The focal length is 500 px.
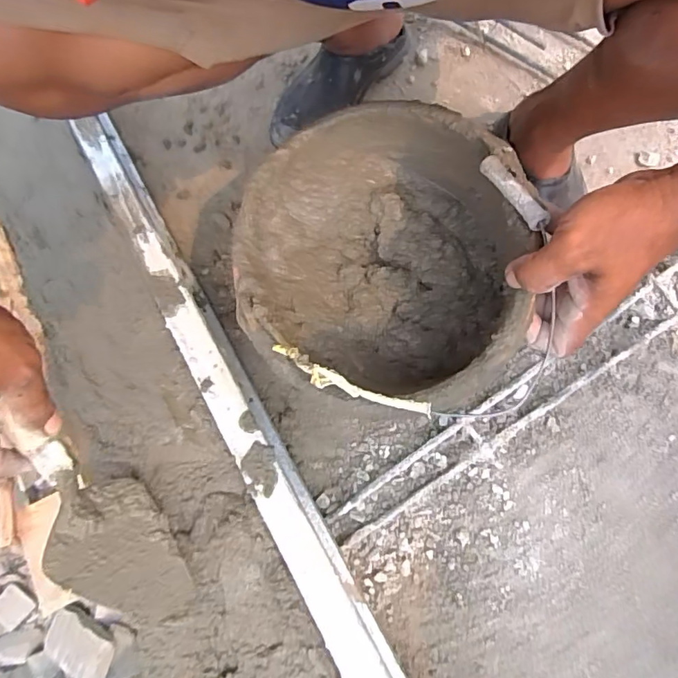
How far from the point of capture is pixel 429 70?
68.2cm

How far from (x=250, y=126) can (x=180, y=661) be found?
1.975 feet

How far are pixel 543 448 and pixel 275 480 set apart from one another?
0.945 ft

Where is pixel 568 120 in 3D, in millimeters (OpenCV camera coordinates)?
(234, -223, 454)

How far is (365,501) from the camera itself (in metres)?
0.559

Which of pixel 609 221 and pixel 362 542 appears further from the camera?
pixel 362 542

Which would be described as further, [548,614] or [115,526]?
[548,614]

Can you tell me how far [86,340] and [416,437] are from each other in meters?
0.366

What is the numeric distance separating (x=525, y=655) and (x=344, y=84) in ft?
2.188

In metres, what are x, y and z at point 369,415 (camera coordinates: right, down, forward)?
(0.024, 0.052, 0.381)

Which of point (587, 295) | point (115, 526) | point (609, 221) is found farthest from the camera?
point (115, 526)

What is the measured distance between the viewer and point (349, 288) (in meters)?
0.504

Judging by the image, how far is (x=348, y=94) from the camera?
2.007ft

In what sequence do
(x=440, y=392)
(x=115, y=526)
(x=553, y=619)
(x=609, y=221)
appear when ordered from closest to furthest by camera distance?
(x=609, y=221), (x=440, y=392), (x=115, y=526), (x=553, y=619)

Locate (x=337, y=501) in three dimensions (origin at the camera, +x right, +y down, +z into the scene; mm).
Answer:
(2, 163, 559)

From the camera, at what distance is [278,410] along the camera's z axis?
0.592 meters

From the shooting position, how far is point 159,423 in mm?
534

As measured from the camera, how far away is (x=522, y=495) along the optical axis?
544 millimetres

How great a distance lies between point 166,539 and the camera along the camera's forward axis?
0.481 metres

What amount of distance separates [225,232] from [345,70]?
26.3 cm

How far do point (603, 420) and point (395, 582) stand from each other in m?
0.282

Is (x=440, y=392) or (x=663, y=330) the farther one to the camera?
(x=663, y=330)

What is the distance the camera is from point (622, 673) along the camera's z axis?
0.511 m
